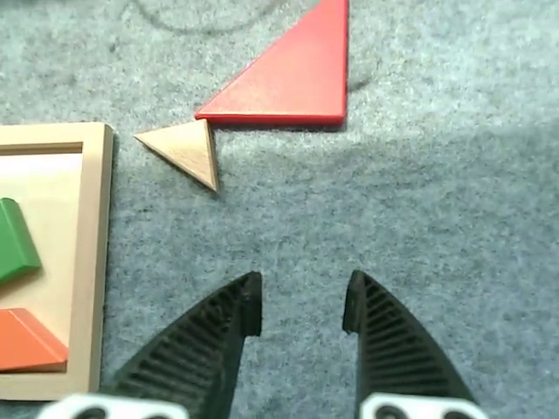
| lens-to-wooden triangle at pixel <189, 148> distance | 18 centimetres |
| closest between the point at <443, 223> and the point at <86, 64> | the point at <443, 223> |
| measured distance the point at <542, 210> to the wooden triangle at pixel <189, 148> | 16 centimetres |
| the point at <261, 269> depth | 17 centimetres |
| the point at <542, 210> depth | 17 centimetres |
